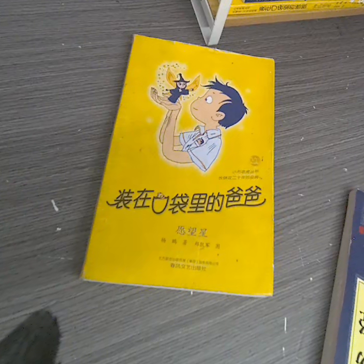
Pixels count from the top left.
the yellow book at (184, 170) len: 211 mm.
the yellow book at (184, 170) breadth: 145 mm.
the yellow book at (184, 170) camera distance: 301 mm.
